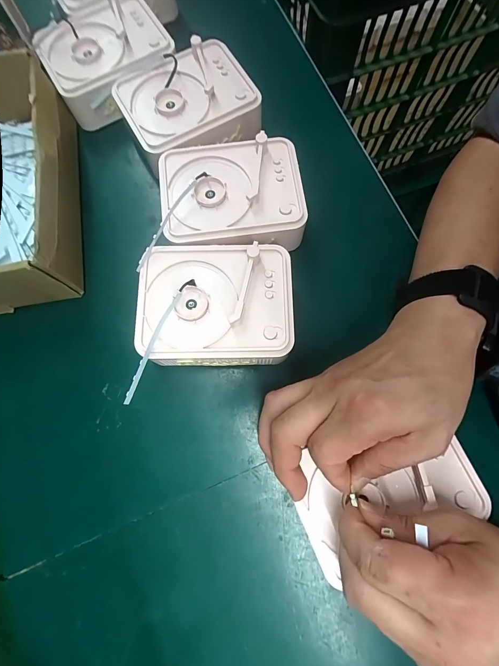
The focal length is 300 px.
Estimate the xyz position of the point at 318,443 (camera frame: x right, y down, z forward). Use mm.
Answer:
(42, 67, 184)

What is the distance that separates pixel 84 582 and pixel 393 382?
10.69 inches

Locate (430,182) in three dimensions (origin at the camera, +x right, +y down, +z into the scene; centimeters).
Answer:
(39.5, -33.0, 65.9)

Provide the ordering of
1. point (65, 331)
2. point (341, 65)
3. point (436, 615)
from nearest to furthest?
point (436, 615) < point (65, 331) < point (341, 65)

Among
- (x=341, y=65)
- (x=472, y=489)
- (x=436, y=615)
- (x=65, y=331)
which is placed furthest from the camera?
(x=341, y=65)

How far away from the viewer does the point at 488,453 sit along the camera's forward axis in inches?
10.30

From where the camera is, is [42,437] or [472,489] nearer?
[472,489]

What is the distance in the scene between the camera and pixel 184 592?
239 mm

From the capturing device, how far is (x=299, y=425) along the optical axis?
19.2 cm

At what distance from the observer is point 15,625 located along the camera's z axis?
23.6cm

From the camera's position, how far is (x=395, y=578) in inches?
6.05

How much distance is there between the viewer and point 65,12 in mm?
323

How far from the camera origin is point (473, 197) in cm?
23.8

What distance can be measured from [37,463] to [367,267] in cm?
34.9

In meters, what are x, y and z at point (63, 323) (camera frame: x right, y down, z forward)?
(-0.182, -0.010, 0.298)

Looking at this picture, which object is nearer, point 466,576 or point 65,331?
point 466,576

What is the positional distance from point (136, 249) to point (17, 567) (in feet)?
0.947

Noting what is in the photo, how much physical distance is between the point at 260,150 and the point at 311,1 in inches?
8.01

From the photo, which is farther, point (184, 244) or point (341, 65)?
point (341, 65)

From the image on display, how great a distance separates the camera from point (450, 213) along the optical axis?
0.794ft

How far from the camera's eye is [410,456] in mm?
184

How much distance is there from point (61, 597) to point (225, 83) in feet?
1.525

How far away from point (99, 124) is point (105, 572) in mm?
423
